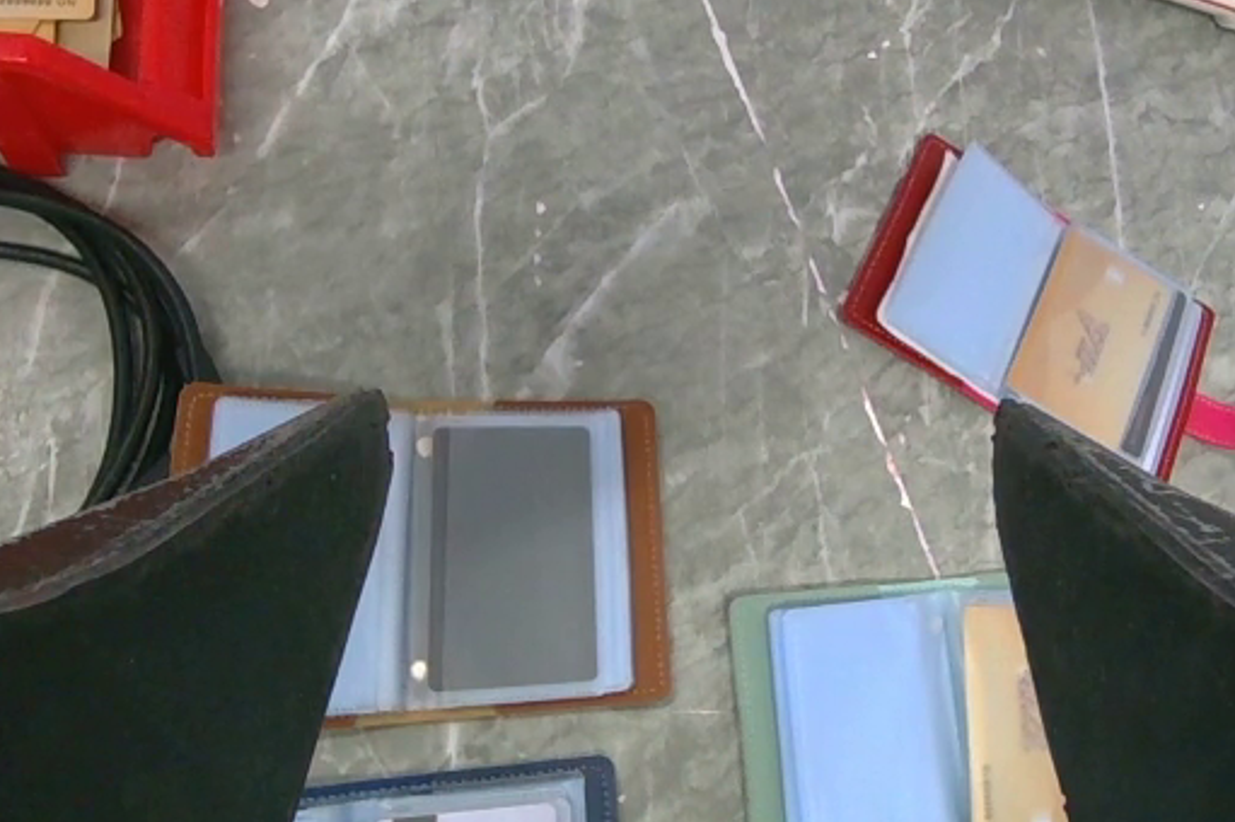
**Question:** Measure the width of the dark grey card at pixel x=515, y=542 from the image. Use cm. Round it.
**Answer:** Close to 5 centimeters.

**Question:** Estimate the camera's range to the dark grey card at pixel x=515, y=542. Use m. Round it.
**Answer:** Approximately 0.35 meters.

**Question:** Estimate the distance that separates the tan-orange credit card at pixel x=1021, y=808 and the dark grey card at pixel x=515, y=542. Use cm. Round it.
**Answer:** I'd say 20 centimeters.

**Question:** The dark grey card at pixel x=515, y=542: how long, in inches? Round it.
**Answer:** Around 3 inches, longest side.

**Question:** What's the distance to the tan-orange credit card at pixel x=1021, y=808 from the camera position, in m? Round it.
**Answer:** Roughly 0.37 meters.

